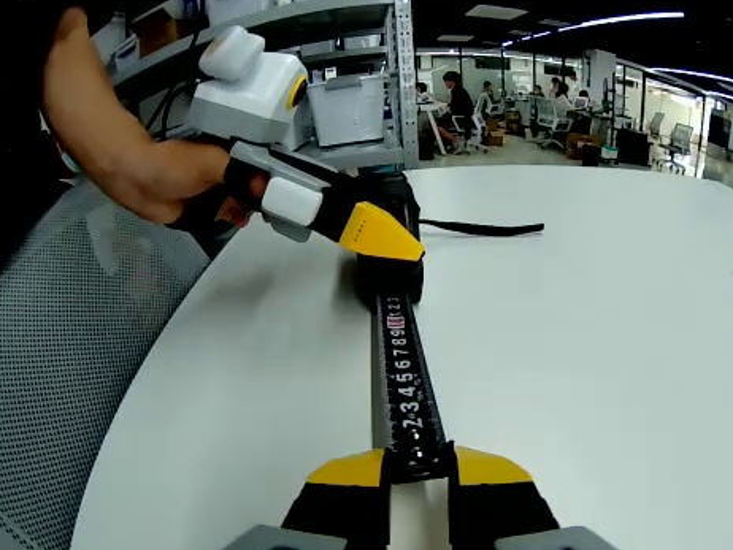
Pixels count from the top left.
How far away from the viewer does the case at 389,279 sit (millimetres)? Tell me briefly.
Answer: I'd estimate 221 millimetres.
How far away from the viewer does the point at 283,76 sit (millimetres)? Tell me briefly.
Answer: I'd estimate 190 millimetres.
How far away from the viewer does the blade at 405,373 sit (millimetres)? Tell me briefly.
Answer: I'd estimate 149 millimetres.
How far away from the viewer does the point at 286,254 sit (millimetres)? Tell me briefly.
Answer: I'd estimate 348 millimetres.
